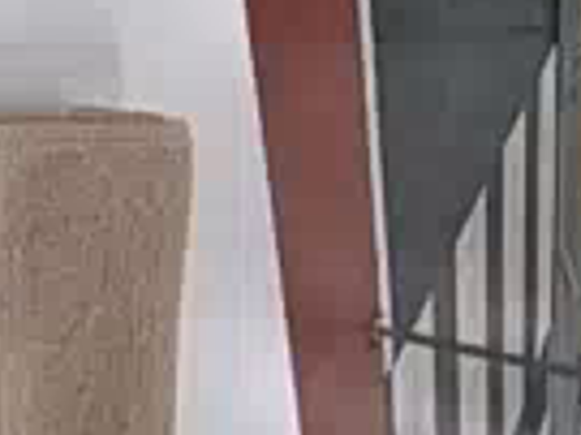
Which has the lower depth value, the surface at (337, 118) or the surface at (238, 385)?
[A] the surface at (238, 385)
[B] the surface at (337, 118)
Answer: [A]
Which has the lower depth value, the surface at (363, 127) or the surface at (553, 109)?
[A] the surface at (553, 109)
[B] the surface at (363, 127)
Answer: [B]
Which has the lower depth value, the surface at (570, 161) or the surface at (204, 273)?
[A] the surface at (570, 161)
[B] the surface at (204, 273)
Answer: [B]
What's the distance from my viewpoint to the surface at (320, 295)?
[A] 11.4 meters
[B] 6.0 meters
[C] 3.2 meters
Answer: [C]
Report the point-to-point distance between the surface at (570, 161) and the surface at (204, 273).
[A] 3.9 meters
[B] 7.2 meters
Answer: [B]
